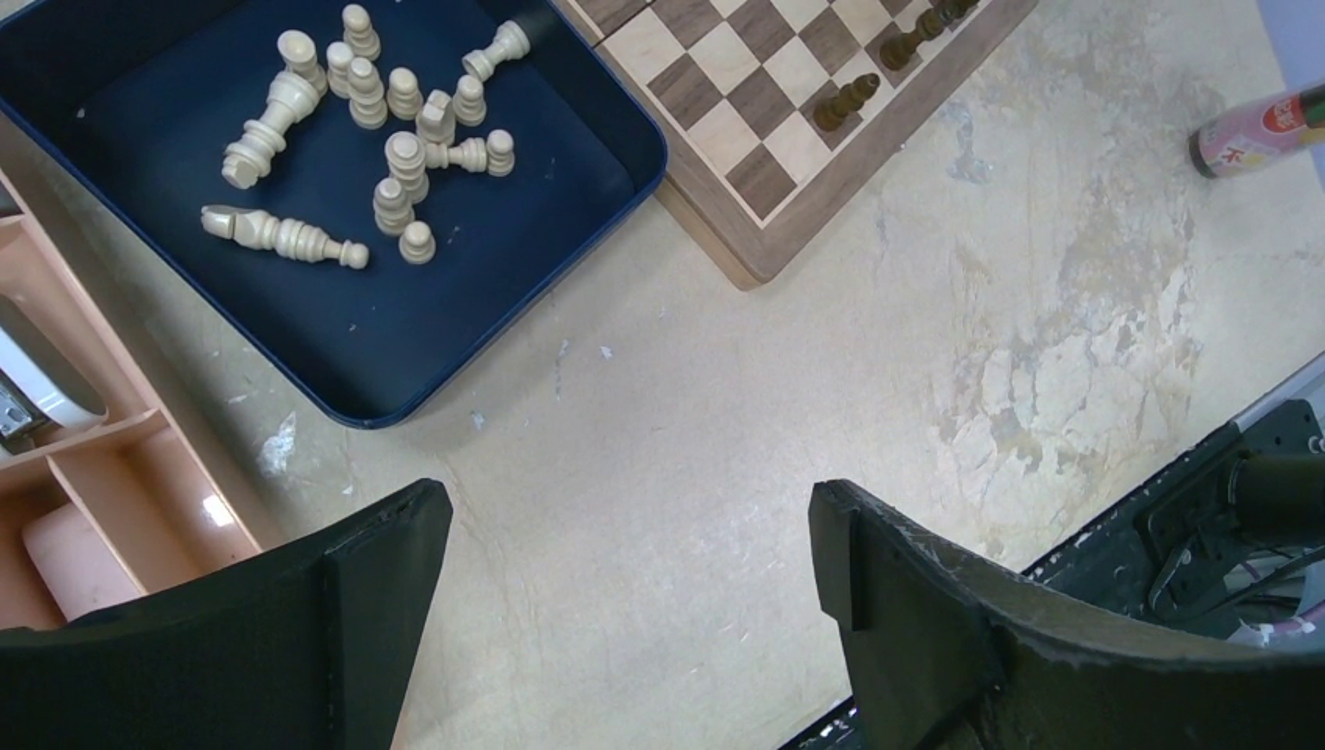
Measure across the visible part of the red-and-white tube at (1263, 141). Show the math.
True span ≈ 4.5 cm
Edges: (1251, 103), (1270, 164)
Span in pixels = sqrt((1270 - 1251)^2 + (164 - 103)^2) = 64 px
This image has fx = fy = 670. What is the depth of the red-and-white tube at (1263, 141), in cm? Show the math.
Distance = focal length * true span / span in pixels = 670 * 4.5 / 64 = 47.1 cm
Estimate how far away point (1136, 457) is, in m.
0.462
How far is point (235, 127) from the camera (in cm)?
29.2
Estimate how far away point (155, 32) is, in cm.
27.3
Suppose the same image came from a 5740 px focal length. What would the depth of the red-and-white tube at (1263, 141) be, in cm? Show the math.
Distance = focal length * true span / span in pixels = 5740 * 4.5 / 64 = 403.6 cm
